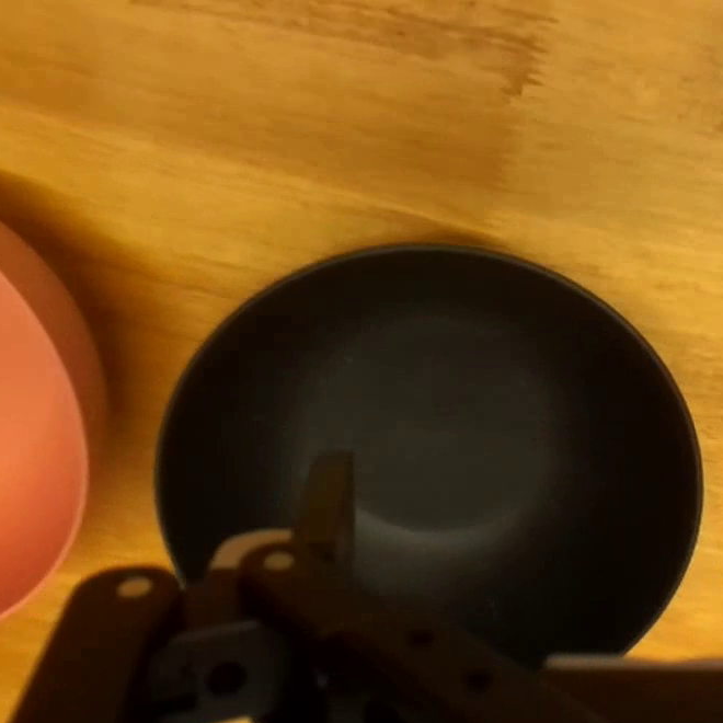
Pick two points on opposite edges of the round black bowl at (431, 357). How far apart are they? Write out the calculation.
Real span ≈ 17.6 cm
Edges: (183, 374), (700, 506)
Span in the image = √((700 − 183)² + (506 − 374)²) = 534 px
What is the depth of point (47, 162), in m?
0.286
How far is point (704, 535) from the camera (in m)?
0.326
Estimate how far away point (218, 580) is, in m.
0.118
